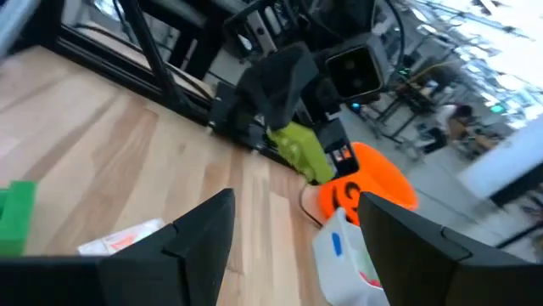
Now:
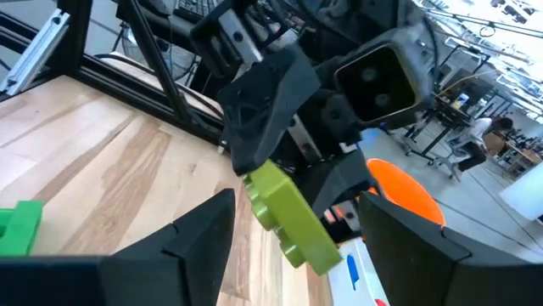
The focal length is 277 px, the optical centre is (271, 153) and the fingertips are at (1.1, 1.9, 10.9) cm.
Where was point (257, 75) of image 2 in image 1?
[275, 61]
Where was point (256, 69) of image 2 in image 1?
[274, 57]
